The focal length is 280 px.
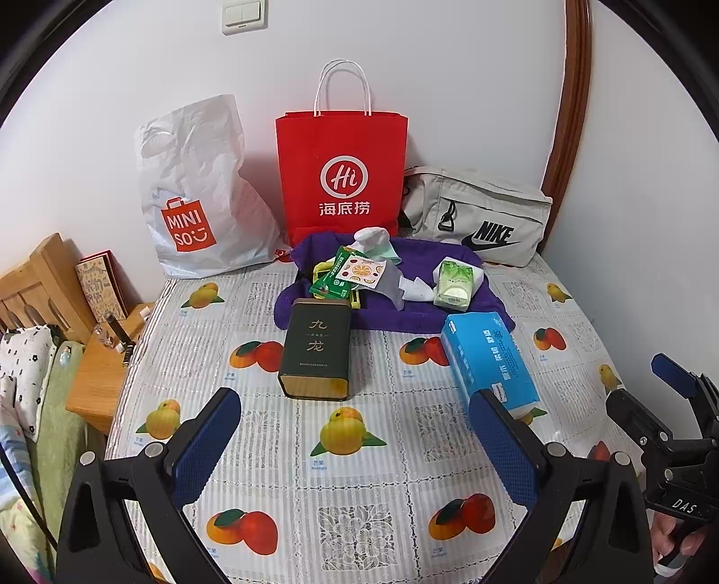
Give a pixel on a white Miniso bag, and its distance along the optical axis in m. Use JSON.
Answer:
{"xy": [193, 193], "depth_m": 0.342}

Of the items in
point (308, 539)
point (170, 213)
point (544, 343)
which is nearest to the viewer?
point (308, 539)

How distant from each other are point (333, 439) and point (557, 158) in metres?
0.86

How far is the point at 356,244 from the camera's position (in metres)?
0.49

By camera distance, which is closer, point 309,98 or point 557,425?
point 557,425

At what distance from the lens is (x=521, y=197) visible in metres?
0.47

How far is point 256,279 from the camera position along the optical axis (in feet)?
1.60

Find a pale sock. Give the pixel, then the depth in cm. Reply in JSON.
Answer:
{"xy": [373, 241], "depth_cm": 48.2}

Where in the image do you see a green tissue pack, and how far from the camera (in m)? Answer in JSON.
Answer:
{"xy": [455, 286], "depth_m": 0.403}

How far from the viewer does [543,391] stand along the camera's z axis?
34.2 centimetres

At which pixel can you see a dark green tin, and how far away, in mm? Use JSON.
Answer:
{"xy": [317, 353], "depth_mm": 311}

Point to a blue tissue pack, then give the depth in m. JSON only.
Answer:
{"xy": [490, 360], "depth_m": 0.313}

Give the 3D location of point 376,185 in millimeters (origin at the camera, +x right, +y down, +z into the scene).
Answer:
(41, -233, 473)

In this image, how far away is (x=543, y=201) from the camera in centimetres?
47.2

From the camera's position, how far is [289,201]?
0.48 m

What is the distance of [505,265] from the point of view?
56.4 centimetres

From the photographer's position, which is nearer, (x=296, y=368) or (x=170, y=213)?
(x=296, y=368)

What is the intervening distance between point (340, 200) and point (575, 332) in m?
0.54

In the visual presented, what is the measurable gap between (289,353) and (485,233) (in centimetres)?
44.6

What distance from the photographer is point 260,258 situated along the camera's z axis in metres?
0.49

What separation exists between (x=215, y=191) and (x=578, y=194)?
86.2 centimetres

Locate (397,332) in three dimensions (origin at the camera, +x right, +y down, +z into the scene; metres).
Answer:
(0.066, 0.032, 0.415)

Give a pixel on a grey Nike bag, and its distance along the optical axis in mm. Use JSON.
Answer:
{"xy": [477, 216], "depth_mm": 488}
